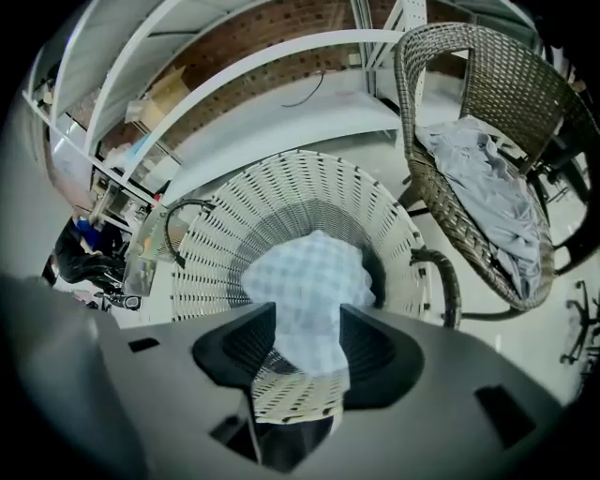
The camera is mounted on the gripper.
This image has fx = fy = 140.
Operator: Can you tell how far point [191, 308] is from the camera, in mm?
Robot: 210
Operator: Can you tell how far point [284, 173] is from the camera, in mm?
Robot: 295
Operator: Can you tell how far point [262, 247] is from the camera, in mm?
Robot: 407
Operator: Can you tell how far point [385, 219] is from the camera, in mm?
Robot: 184
